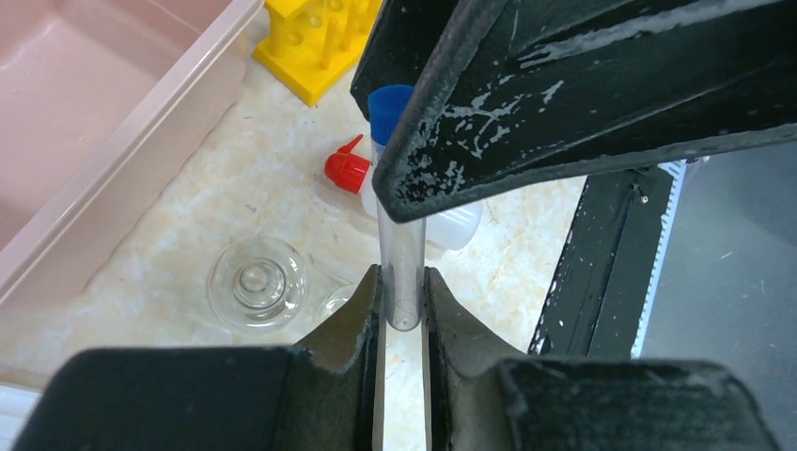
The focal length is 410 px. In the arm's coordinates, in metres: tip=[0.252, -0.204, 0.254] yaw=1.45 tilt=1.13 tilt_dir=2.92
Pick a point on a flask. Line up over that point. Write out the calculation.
Flask: at (257, 283)
Going straight down, the gripper lands at: (350, 310)
Offset right in the picture ≈ -0.081 m
Offset up in the picture ≈ 0.020 m
Picture right, in the arm's axes = (cos(yaw), sin(yaw)) = (cos(1.45), sin(1.45)) = (0.121, 0.993)
Picture up, in the arm's axes = (-sin(yaw), cos(yaw)) = (-0.993, 0.121)
Move = offset right × picture right + offset up × picture up = -0.081 × (0.121, 0.993) + 0.020 × (-0.993, 0.121) = (-0.030, -0.078) m
Goal = tip + move = (0.252, -0.204) + (-0.030, -0.078) = (0.222, -0.282) m
Distance to move = √((-0.030)² + (-0.078)²) = 0.084 m
Lined up before the move (within 0.02 m)? 0.084 ≥ 0.02, so no
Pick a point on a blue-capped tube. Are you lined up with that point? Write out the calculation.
Blue-capped tube: at (399, 246)
Going straight down, the gripper lands at: (350, 310)
Offset right in the picture ≈ -0.010 m (as if seen from straight overhead; perspective puts the point's pixel right of the landing spot)
Offset up in the picture ≈ 0.004 m
Picture right, in the arm's axes = (cos(yaw), sin(yaw)) = (cos(1.45), sin(1.45)) = (0.121, 0.993)
Picture up, in the arm's axes = (-sin(yaw), cos(yaw)) = (-0.993, 0.121)
Move = offset right × picture right + offset up × picture up = -0.010 × (0.121, 0.993) + 0.004 × (-0.993, 0.121) = (-0.005, -0.009) m
Goal = tip + move = (0.252, -0.204) + (-0.005, -0.009) = (0.247, -0.213) m
Distance to move = √((-0.005)² + (-0.009)²) = 0.010 m
Lined up (within 0.02 m)? 0.010 < 0.02, so yes
